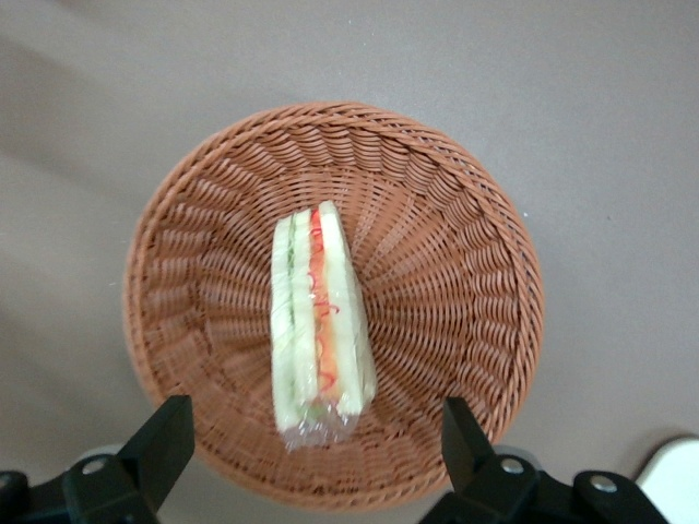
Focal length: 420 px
Q: Relative position in the image: is the basket near <458, 218> right or left of the sandwich near <317, 328>?
A) right
B) left
A: A
Q: To land on the basket near <458, 218>, should the sandwich near <317, 328> move up or down on screen?
A) up
B) down
A: A
Q: Would going 17 cm forward leave the gripper's fingertips short of the sandwich near <317, 328>?
A) No
B) Yes
A: A
